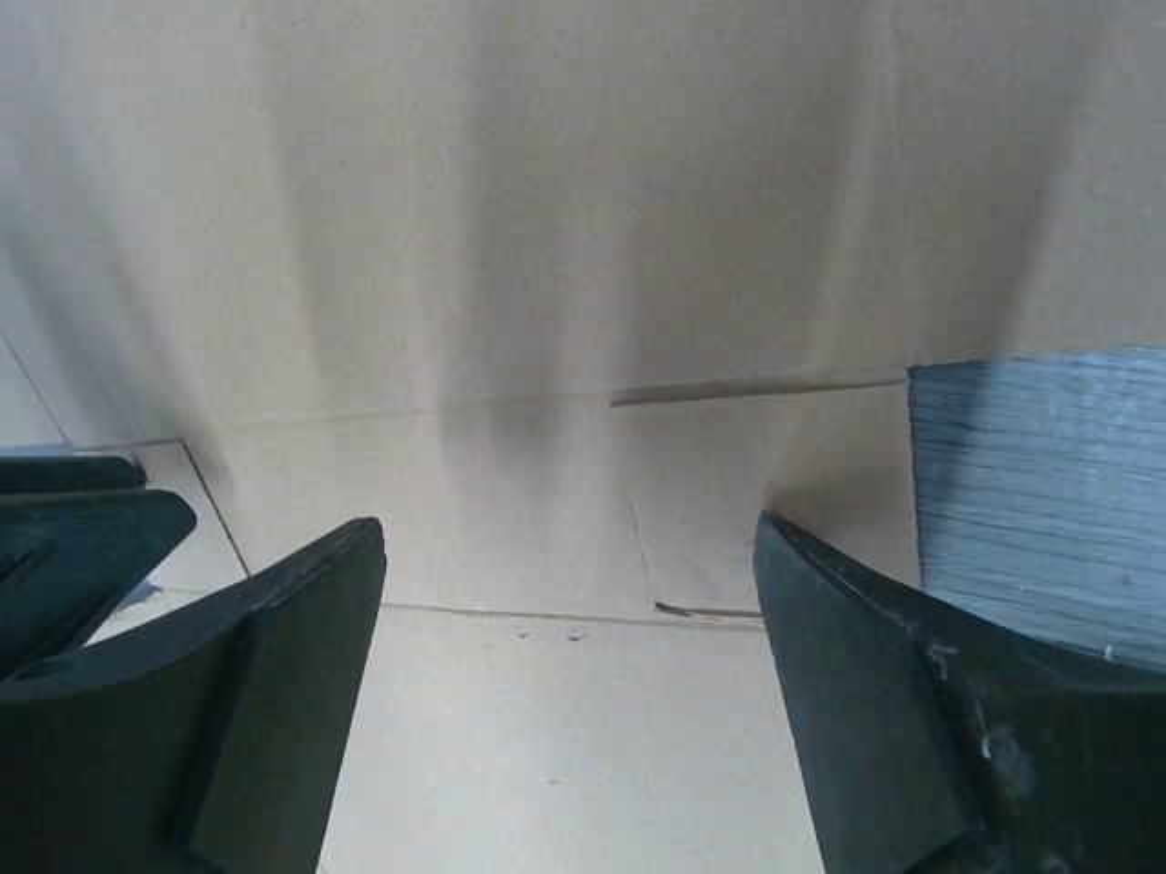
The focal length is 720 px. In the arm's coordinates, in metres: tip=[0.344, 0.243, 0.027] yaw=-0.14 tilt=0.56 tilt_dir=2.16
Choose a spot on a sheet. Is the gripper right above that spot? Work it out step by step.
Sheet: pixel (547, 237)
Where the gripper would land: (589, 496)
Gap right in the picture ~ -0.008 m
Gap up in the picture ~ 0.057 m
Picture right, in the arm's axes = (cos(yaw), sin(yaw)) = (cos(-0.14), sin(-0.14)) = (0.990, -0.140)
Picture up, in the arm's axes = (-sin(yaw), cos(yaw)) = (0.140, 0.990)
Move = gap right * picture right + gap up * picture up = -0.008 * (0.990, -0.140) + 0.057 * (0.140, 0.990) = (0.000, 0.058) m
Target = tip + move = (0.344, 0.243) + (0.000, 0.058) = (0.344, 0.301) m
Distance to move = sqrt(0.000**2 + 0.058**2) = 0.058 m
Lined up (within 0.02 m)? 0.058 >= 0.02, so no
